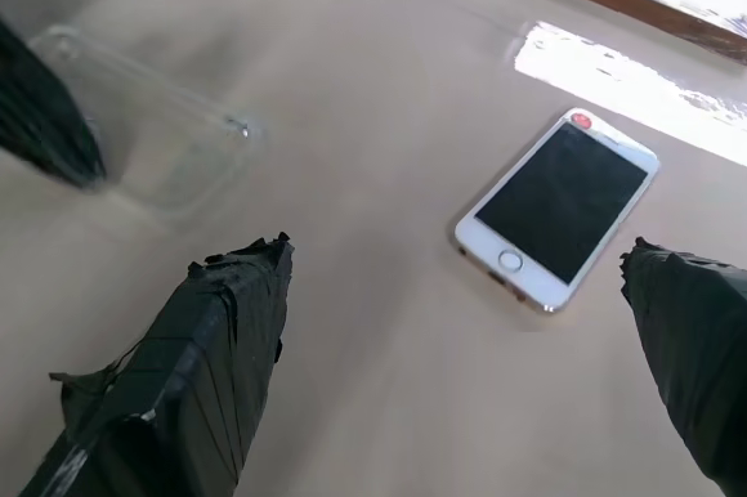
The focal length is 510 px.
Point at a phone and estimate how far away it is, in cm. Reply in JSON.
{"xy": [557, 205], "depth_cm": 22.4}
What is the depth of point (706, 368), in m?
0.074
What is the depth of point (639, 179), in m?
0.241
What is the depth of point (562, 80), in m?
0.274
